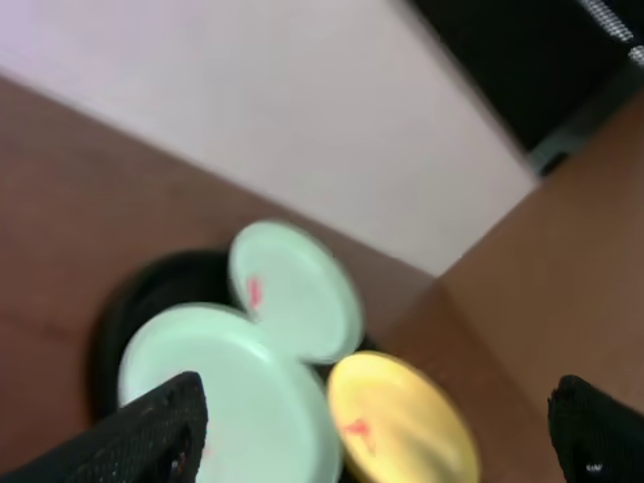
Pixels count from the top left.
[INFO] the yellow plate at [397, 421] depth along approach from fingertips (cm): 27
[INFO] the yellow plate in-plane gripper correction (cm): 2 right and 31 down
